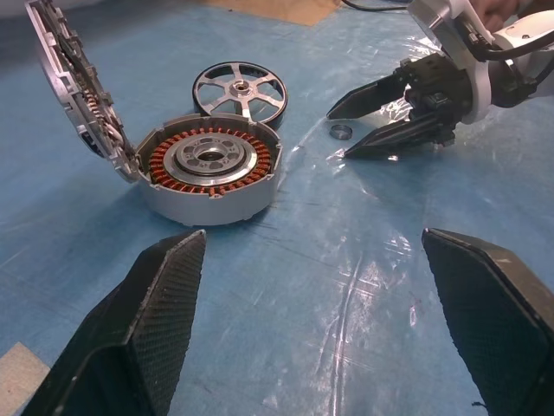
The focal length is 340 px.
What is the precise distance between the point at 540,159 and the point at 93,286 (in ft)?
1.136

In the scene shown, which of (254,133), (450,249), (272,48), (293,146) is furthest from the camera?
(272,48)

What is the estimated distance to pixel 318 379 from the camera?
14.5 cm

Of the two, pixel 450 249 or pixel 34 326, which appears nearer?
pixel 450 249

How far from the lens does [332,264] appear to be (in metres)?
0.190

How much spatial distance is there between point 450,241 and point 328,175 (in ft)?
0.543

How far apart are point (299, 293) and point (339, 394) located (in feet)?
0.165

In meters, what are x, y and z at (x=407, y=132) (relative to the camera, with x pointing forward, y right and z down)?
(0.266, 0.101, -0.062)

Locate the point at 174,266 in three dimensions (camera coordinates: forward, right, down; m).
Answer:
(0.080, -0.024, 0.013)

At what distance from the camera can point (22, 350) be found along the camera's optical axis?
14.9 centimetres

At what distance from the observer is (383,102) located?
1.021ft

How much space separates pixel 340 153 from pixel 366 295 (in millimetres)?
132

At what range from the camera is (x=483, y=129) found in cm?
31.6

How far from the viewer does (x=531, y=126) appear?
32.9 centimetres

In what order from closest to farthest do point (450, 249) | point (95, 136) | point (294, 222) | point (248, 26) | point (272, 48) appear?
1. point (450, 249)
2. point (95, 136)
3. point (294, 222)
4. point (272, 48)
5. point (248, 26)

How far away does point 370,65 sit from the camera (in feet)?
1.396

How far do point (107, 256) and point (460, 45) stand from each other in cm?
26.1

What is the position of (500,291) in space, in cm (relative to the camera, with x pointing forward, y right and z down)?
(6.8, 4.5, 1.6)

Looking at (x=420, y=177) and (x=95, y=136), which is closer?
(x=95, y=136)

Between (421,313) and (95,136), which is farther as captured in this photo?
(421,313)

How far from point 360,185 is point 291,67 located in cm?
22.9

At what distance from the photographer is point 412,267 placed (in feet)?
0.630

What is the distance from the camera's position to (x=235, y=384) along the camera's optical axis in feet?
0.463
